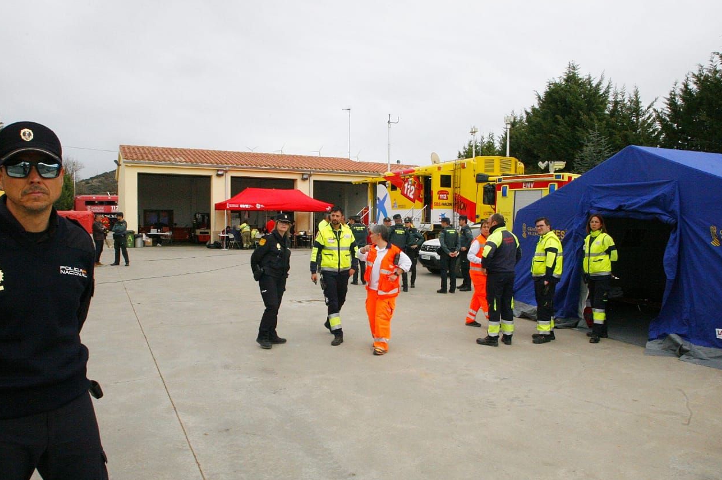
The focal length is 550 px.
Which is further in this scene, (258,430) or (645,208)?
(645,208)

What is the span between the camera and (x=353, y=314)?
1009 centimetres

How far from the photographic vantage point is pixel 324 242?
7767 millimetres

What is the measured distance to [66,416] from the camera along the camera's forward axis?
206cm

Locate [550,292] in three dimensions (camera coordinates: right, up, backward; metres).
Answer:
(2.70, -0.75, -7.89)

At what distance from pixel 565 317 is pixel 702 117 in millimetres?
9954

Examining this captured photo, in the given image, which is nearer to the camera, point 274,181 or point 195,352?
point 195,352

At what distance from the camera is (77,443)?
2062mm

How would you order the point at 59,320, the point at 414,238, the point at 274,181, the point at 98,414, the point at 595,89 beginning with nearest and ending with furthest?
the point at 59,320 < the point at 98,414 < the point at 414,238 < the point at 595,89 < the point at 274,181

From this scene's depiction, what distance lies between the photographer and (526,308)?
9.83 m

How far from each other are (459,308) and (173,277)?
8490mm

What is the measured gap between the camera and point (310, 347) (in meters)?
7.46

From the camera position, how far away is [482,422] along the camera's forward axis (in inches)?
189

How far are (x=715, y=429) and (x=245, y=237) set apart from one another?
81.7 feet

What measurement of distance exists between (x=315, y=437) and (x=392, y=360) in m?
2.51

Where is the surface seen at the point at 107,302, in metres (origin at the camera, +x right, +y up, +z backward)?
(-4.99, -1.23, -10.94)

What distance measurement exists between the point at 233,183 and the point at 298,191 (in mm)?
7847

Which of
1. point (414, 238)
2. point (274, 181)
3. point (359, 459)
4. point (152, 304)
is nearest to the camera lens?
point (359, 459)

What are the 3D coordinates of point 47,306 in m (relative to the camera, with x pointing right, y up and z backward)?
(-1.15, -0.25, -2.03)

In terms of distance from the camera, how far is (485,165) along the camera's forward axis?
15.4 m

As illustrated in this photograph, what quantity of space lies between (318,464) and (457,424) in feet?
4.57

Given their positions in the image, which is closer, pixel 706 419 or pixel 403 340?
pixel 706 419

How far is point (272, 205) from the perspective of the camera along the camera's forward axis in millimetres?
26411
